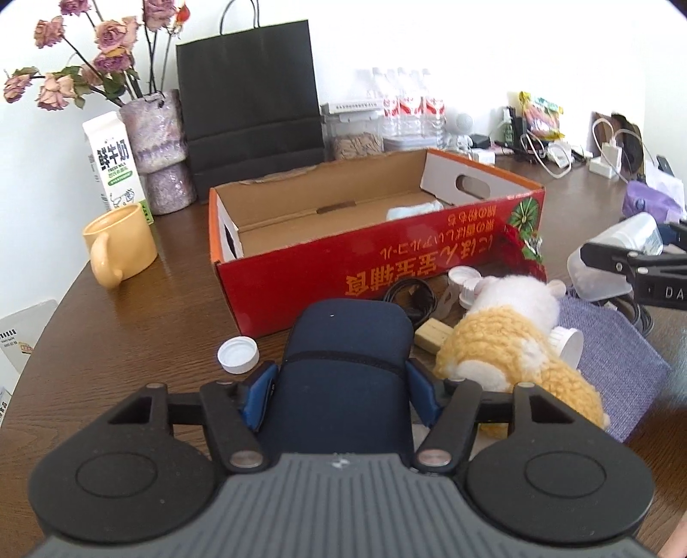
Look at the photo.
The depth of the navy fabric case located at (348, 344) is 14 cm.
The range from the camera to the wooden block located at (432, 335) is 21 cm.
A straight line from the red cardboard box located at (344, 275) to the wooden block located at (432, 335) would be 8 cm long.
The distance separating the yellow mug located at (123, 245) and the white cap located at (238, 354) is roughly 25 cm.
Between the purple mat located at (614, 344) and the yellow mug located at (123, 245), the one closer to the camera is the purple mat.
Comparing how far the spot at pixel (290, 177) and the yellow-and-white plush toy located at (507, 339) are from the camera, the farther is the spot at pixel (290, 177).
In the comparison between the red cardboard box located at (344, 275) and the spot at pixel (409, 48), the closer to the camera is the red cardboard box located at (344, 275).
